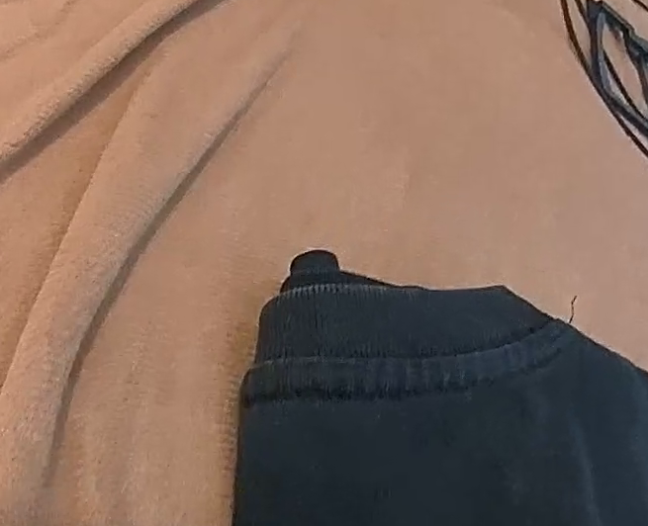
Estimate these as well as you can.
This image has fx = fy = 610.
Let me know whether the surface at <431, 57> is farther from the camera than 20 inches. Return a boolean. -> false
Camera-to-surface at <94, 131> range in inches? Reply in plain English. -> About 5.6 inches.
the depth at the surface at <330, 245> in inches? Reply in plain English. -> That's 6.4 inches.
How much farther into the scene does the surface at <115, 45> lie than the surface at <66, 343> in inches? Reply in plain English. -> 1.8 inches, approximately.
